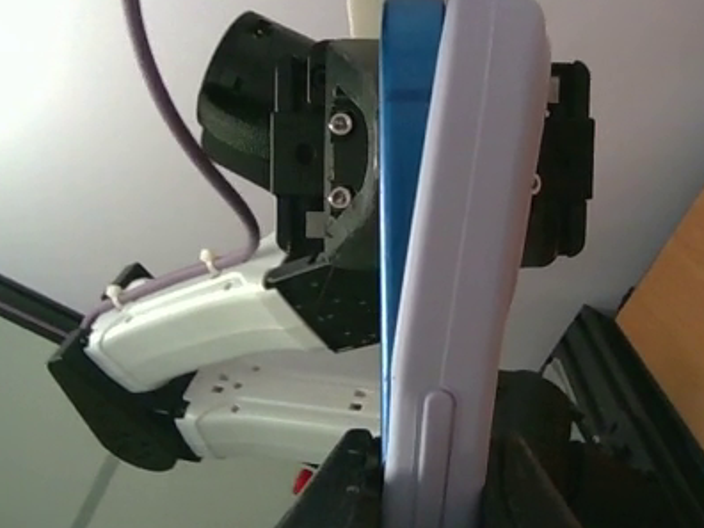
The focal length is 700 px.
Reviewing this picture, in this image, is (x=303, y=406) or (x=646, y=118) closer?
(x=303, y=406)

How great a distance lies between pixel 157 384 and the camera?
48.6 centimetres

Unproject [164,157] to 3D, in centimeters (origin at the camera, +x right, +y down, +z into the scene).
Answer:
(-19.4, -11.2, 74.5)

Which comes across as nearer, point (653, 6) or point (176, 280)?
point (176, 280)

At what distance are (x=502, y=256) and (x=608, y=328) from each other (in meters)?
0.646

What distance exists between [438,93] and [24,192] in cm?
79.7

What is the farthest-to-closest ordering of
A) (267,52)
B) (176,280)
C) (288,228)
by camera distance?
(176,280) > (267,52) > (288,228)

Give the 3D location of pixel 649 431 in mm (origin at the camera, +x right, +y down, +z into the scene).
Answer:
(221, 124, 504)

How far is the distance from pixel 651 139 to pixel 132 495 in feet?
2.495

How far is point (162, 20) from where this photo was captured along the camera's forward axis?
691mm

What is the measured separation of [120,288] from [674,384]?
40.5 cm

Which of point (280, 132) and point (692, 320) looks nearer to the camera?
point (280, 132)

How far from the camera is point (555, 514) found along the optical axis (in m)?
0.068

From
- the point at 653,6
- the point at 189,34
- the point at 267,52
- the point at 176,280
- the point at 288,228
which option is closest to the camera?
the point at 288,228

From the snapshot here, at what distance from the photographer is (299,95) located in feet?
0.749

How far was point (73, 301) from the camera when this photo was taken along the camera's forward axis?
0.822 metres

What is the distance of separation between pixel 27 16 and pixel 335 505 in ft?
2.511

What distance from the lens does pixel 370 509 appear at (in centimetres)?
7.7

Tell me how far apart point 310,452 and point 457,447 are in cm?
41.7

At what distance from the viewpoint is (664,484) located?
45.3cm

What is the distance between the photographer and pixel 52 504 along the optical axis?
0.947m

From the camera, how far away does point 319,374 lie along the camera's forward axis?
488 millimetres

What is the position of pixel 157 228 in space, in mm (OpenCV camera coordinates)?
(-208, -39, 775)
